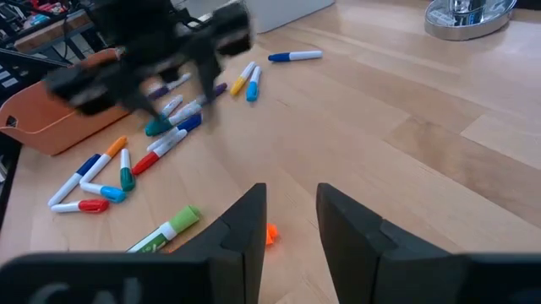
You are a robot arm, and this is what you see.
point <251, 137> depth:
33.5 centimetres
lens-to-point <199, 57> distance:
23.0 centimetres
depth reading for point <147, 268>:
3.4 centimetres
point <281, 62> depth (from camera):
44.1 centimetres
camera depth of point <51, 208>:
33.8 centimetres
